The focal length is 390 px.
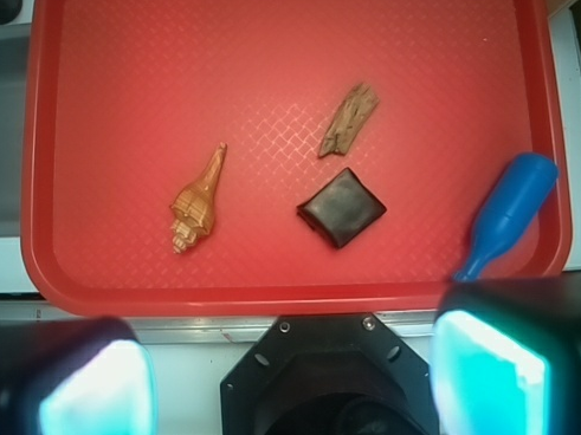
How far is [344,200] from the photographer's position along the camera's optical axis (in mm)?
283

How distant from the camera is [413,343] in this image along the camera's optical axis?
0.297 metres

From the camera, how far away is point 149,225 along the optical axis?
30.4 cm

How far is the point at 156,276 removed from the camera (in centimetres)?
30.0

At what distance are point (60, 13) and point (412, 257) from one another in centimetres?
35.3

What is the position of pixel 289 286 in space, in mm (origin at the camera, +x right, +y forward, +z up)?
(-1, 298, -53)

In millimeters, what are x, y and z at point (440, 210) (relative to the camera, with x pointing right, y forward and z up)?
(117, 300, 5)

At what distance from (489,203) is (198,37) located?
0.264 m

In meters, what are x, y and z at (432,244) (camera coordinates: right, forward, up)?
(0.109, 0.299, -0.021)

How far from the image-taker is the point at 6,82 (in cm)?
32.8

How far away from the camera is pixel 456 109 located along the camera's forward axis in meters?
0.306

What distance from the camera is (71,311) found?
28.8 cm

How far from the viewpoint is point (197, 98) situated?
31.0 centimetres

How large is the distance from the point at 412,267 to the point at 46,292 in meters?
0.277

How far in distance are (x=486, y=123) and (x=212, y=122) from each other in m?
0.220

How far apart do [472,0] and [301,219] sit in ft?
0.779

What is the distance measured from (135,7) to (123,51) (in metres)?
0.040

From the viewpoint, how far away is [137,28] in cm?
31.3
